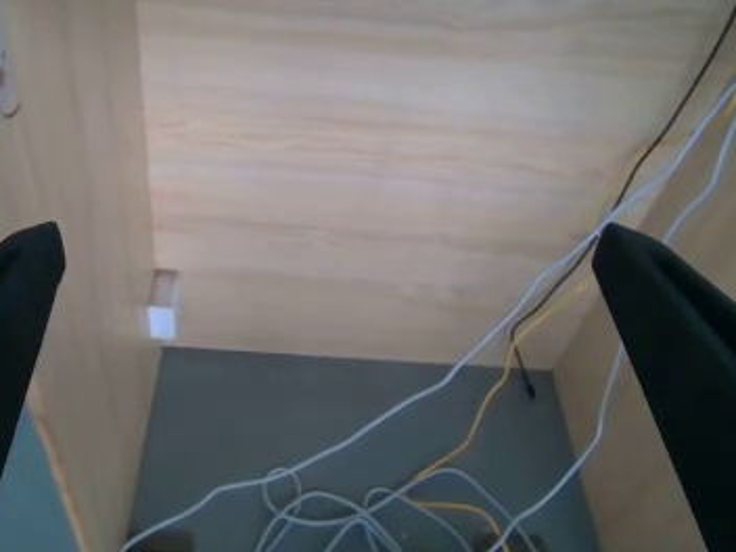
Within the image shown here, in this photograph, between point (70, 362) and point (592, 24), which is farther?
point (592, 24)

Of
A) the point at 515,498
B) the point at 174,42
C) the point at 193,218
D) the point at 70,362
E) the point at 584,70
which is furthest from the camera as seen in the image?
the point at 515,498

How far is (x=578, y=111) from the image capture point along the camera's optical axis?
91.9 centimetres

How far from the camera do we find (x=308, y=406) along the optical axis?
116.4 cm

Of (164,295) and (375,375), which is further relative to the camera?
(375,375)

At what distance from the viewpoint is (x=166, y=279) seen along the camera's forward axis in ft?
3.42

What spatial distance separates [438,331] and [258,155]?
464 millimetres

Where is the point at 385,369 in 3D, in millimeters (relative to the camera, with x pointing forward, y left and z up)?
(1236, -29, -162)

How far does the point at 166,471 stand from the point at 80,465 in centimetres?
40.1

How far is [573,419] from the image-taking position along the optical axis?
1.21 m

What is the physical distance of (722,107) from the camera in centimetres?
90.0

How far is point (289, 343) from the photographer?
1.21 metres

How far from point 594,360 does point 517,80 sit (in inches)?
19.61

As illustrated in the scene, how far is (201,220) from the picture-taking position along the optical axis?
0.99 metres

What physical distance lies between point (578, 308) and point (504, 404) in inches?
8.00

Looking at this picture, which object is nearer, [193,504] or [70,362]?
[70,362]

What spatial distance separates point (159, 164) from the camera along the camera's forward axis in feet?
2.99

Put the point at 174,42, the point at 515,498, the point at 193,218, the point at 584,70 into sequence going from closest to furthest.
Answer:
the point at 174,42
the point at 584,70
the point at 193,218
the point at 515,498

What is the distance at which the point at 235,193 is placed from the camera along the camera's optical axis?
96.1 centimetres

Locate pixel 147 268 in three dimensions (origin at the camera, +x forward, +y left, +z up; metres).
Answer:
(0.976, 0.312, 0.009)

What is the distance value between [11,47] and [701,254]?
0.84m

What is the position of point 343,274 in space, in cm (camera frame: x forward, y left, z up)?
(109.8, 3.8, 0.0)

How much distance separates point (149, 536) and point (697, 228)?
84.5 cm
